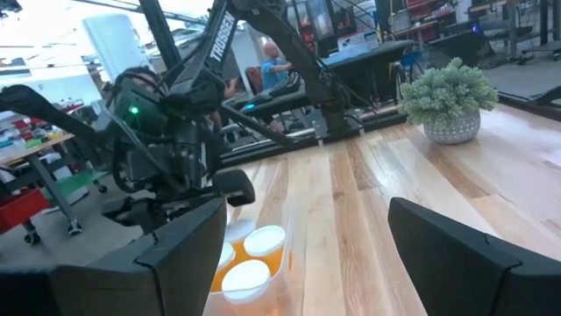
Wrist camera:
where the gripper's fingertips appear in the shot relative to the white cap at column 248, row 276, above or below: above
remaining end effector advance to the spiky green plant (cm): 36.6
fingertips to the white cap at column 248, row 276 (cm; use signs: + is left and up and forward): (4.1, -13.4, 10.8)
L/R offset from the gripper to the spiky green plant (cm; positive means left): -26.2
